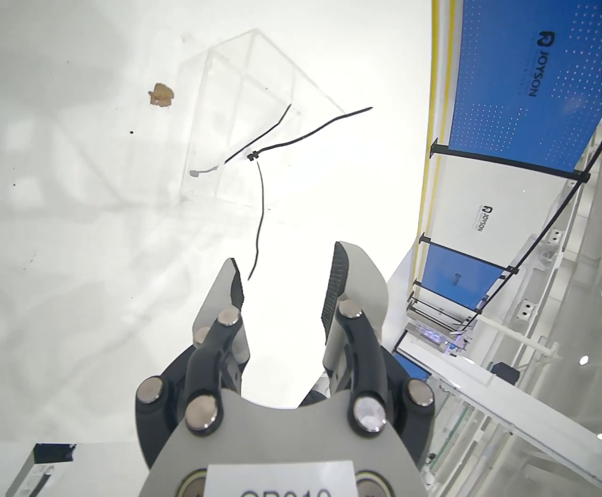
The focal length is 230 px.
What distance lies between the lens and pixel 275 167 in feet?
0.69

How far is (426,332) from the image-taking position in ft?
14.23

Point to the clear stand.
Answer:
(211, 131)

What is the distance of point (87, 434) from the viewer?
17.0 cm

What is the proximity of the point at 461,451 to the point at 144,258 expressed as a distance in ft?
20.59

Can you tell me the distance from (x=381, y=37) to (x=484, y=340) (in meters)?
5.58

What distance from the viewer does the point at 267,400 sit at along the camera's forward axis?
1.247 ft

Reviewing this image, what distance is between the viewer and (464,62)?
1513mm

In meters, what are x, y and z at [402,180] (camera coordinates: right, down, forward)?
(0.205, -0.115, 0.433)

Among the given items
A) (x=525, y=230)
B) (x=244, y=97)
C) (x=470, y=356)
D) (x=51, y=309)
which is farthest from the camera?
(x=470, y=356)

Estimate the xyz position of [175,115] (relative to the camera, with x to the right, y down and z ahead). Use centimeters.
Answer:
(-7.2, -7.7, 13.9)

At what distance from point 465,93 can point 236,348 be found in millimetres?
2353

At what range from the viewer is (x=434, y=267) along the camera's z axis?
3.59 metres

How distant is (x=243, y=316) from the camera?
0.26 m

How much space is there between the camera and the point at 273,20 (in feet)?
0.51

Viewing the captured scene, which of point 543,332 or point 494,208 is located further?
point 543,332

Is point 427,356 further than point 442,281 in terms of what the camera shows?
Yes

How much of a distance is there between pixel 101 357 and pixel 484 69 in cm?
232.5
